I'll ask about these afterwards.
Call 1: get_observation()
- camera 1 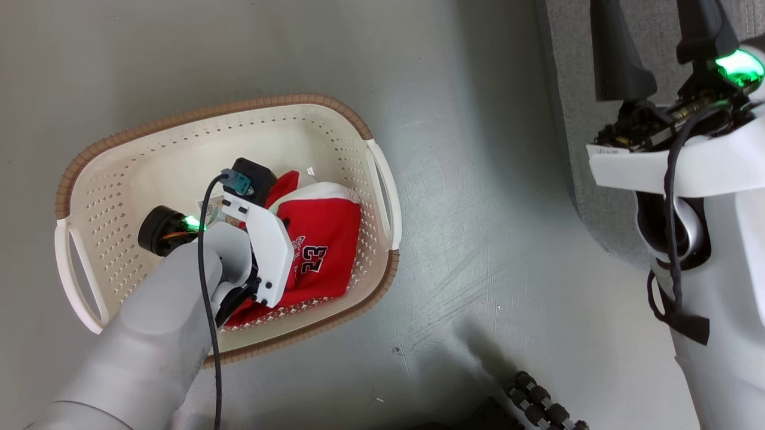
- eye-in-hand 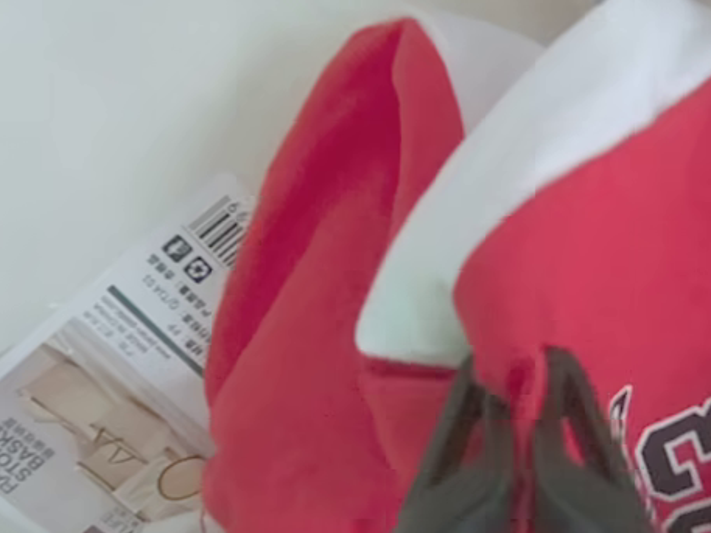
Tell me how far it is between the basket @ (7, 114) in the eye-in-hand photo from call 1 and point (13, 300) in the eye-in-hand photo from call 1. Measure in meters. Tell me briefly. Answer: 0.041m or so.
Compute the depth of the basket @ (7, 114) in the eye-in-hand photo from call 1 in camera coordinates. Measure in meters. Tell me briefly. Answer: 0.175m from the camera.
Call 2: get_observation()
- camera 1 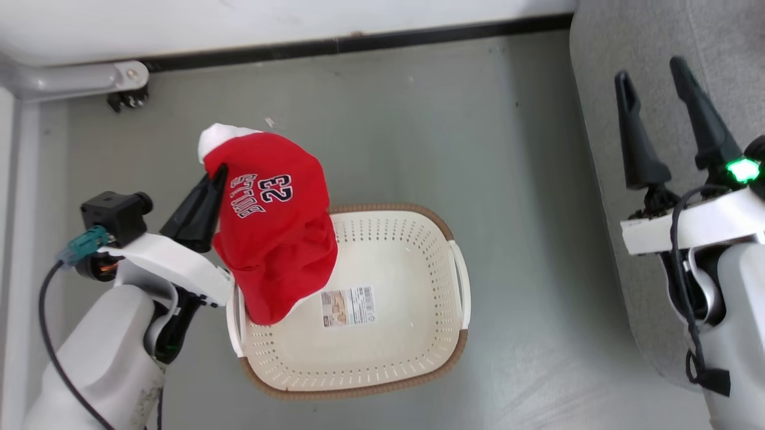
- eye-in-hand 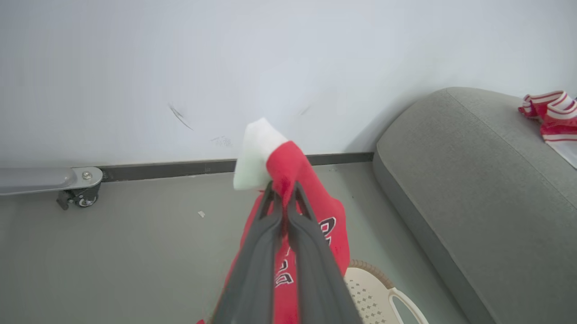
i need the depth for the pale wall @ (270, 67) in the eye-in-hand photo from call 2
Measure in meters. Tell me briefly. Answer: Around 0.379m.
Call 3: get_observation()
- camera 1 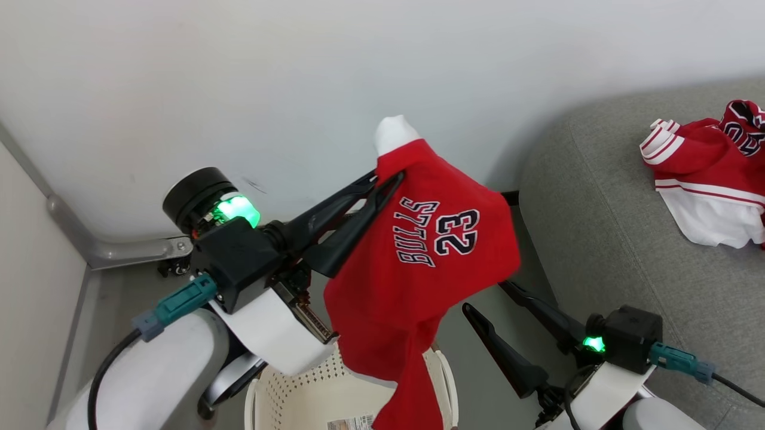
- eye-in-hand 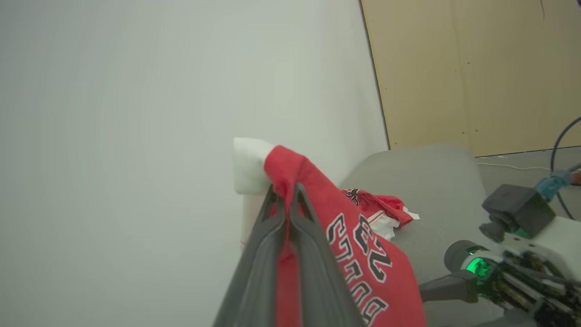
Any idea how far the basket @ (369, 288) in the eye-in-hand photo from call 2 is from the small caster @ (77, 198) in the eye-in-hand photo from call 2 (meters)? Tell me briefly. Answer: Roughly 0.519m.
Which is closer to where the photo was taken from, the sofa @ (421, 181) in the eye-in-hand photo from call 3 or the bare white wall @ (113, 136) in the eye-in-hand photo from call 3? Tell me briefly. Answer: I'd say the bare white wall.
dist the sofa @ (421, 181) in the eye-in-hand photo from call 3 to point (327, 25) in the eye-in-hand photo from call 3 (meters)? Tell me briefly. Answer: About 0.948m apart.
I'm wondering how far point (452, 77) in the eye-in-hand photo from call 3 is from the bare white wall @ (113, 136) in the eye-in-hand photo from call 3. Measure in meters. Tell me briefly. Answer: approx 1.811m
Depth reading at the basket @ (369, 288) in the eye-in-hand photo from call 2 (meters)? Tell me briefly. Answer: 0.332m.
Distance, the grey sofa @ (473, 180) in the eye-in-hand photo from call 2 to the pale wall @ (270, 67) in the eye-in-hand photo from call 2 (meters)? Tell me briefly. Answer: Somewhere around 0.433m.
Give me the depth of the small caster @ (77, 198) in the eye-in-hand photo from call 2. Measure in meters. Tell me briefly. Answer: I'd say 0.373m.
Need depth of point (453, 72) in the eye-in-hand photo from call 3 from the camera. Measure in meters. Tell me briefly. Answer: Maybe 1.419m.
